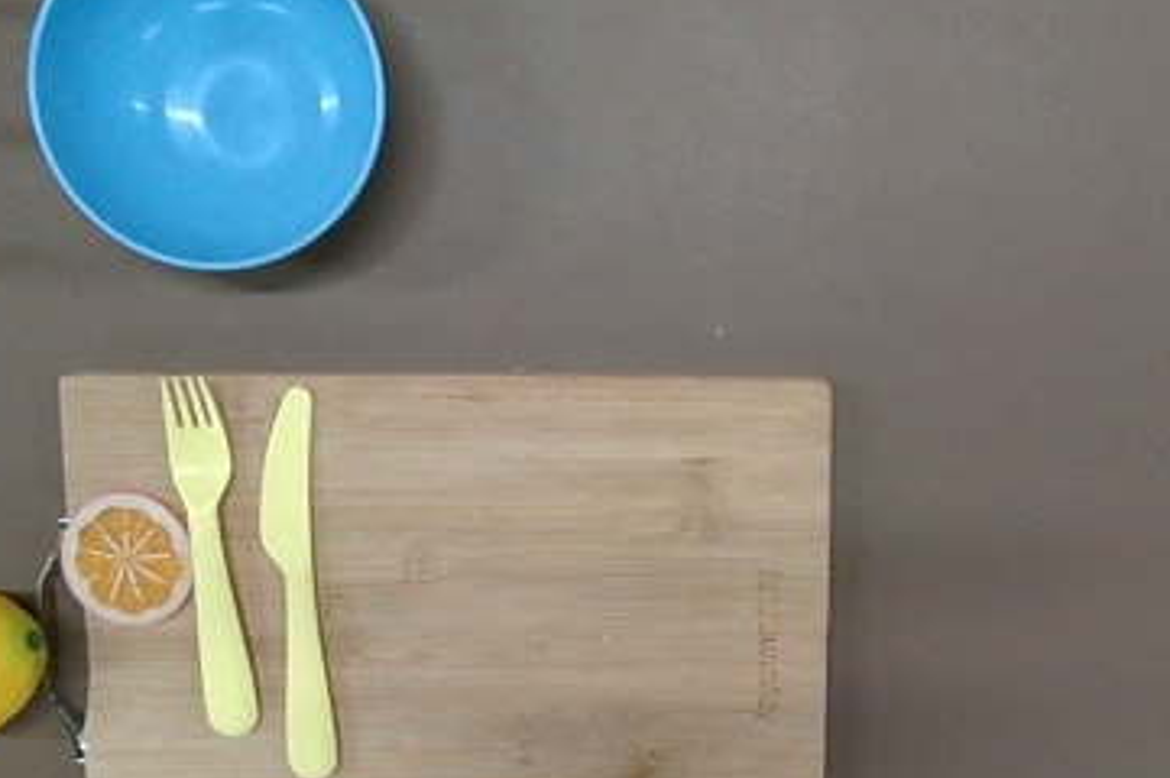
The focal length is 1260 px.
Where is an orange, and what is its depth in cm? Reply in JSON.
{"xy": [124, 542], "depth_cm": 54.0}
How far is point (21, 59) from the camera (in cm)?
52.6
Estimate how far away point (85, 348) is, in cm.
54.3
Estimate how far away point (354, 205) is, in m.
0.54
